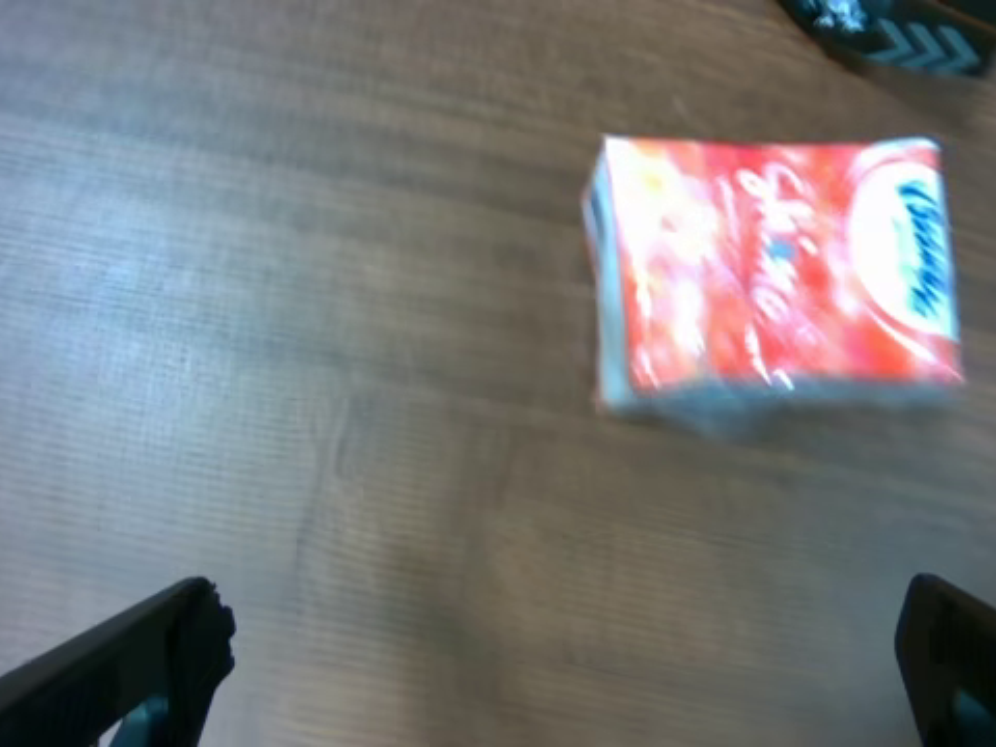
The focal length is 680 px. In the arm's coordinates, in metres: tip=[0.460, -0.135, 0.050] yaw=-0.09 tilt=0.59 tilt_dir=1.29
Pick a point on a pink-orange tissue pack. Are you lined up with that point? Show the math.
Pink-orange tissue pack: at (772, 260)
Where the gripper would land: (526, 553)
Error right in the picture ≈ 0.046 m
Error up in the picture ≈ 0.061 m
Picture right, in the arm's axes = (cos(yaw), sin(yaw)) = (cos(-0.09), sin(-0.09)) = (0.996, -0.090)
Picture up, in the arm's axes = (-sin(yaw), cos(yaw)) = (0.090, 0.996)
Move = error right * picture right + error up * picture up = 0.046 * (0.996, -0.090) + 0.061 * (0.090, 0.996) = (0.051, 0.057) m
New position = tip + move = (0.460, -0.135) + (0.051, 0.057) = (0.511, -0.078) m
Length of the move = sqrt(0.051^2 + 0.057^2) = 0.076 m
Lined up (within 0.02 m)? 0.076 >= 0.02, so no
